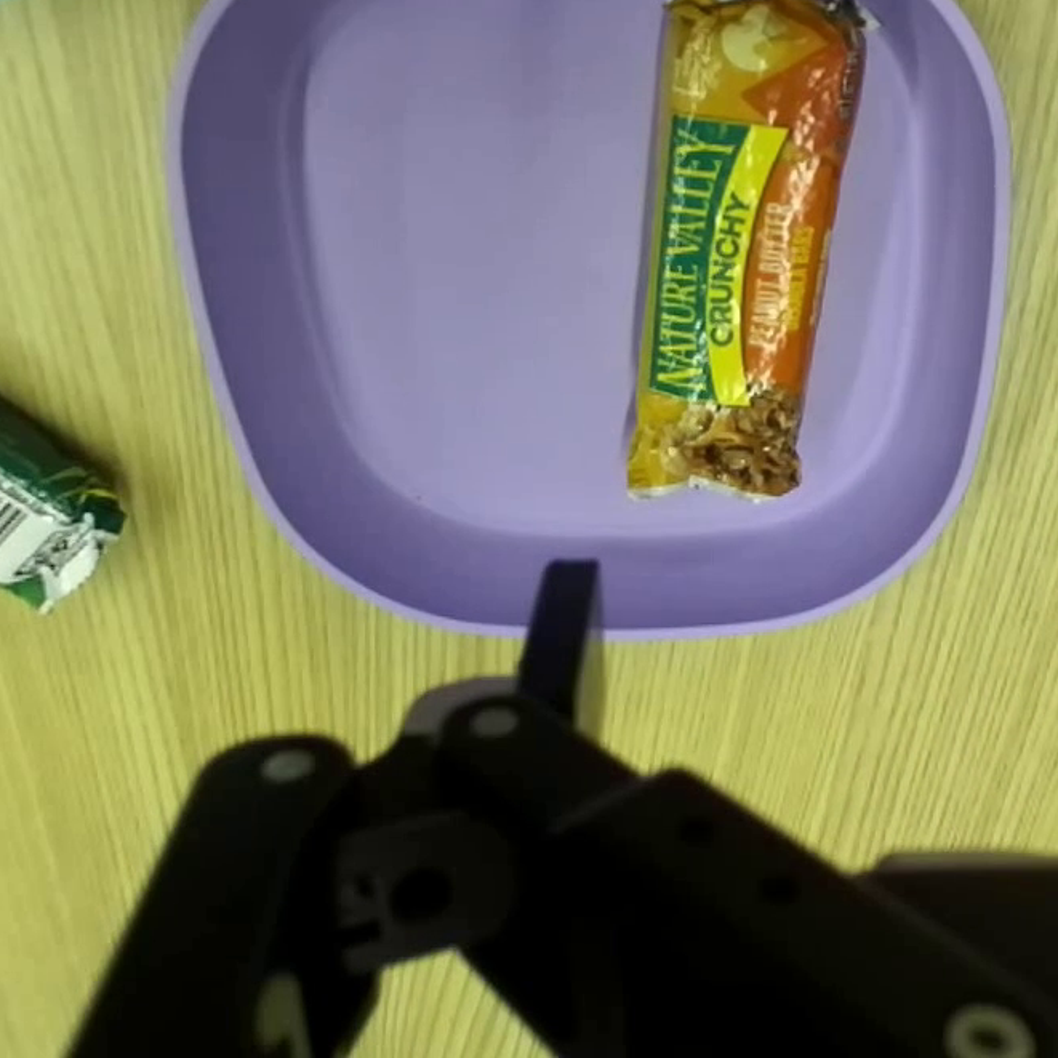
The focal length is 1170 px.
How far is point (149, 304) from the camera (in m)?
0.313
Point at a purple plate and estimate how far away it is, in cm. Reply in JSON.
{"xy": [469, 292], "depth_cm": 30.4}
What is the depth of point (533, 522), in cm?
33.6
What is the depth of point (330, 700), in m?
0.387
